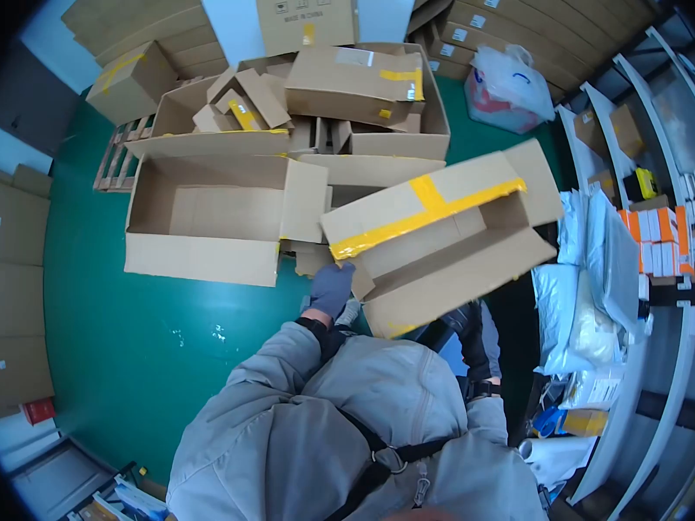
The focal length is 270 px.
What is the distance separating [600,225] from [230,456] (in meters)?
1.13

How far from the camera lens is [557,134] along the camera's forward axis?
57.31 inches

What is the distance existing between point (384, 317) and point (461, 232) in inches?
18.87

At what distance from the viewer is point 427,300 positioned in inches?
22.98

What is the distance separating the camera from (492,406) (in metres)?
0.42

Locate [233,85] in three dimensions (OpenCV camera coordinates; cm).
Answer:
(-43.8, -65.9, 78.0)

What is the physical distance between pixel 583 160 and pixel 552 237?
1209mm

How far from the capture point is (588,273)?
0.67 m

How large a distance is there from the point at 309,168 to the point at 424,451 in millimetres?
699

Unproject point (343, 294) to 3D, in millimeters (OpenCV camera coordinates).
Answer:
(-9, 75, 588)

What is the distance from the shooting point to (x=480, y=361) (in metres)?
0.49

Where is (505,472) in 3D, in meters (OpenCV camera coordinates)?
(0.164, 0.223, 0.175)

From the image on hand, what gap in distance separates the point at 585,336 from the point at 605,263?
253 mm

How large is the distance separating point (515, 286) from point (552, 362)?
34.5 cm

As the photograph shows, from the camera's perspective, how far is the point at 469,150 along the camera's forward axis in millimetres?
1691

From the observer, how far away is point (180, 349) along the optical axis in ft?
4.69

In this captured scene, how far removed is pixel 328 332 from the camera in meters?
0.53

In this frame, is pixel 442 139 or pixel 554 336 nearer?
pixel 554 336

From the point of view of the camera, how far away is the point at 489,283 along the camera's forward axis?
0.55 m
